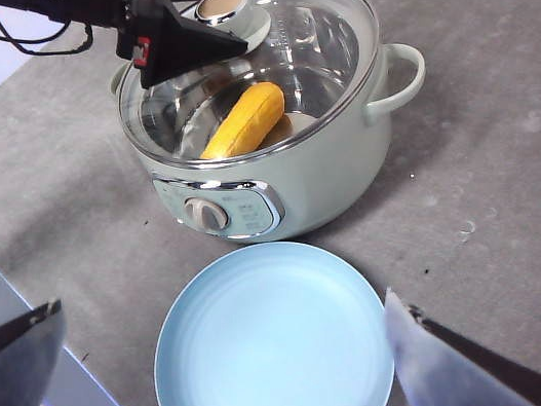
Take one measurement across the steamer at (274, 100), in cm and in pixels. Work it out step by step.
True size: about 24.1 cm
Edges: (164, 202), (374, 9)
Apparent size = sqrt((374 - 164)^2 + (202 - 9)^2) = 285 px
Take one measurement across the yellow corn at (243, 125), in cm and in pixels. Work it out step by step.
True size: about 4.2 cm
Edges: (229, 113), (262, 141)
Apparent size = sqrt((262 - 229)^2 + (141 - 113)^2) = 43 px
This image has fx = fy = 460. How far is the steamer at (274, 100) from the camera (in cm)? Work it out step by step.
Distance from the camera = focal length * true size / apparent size = 460 * 24.1 / 285 = 38.9 cm
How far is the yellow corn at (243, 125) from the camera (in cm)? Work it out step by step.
Distance from the camera = focal length * true size / apparent size = 460 * 4.2 / 43 = 44.9 cm
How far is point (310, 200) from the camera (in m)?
0.39
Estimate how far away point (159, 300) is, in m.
0.47
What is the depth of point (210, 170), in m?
0.36
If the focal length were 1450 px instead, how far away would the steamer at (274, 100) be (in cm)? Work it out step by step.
Distance from the camera = focal length * true size / apparent size = 1450 * 24.1 / 285 = 122.6 cm
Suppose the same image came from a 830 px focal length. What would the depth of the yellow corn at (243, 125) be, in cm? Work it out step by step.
Distance from the camera = focal length * true size / apparent size = 830 * 4.2 / 43 = 81.1 cm
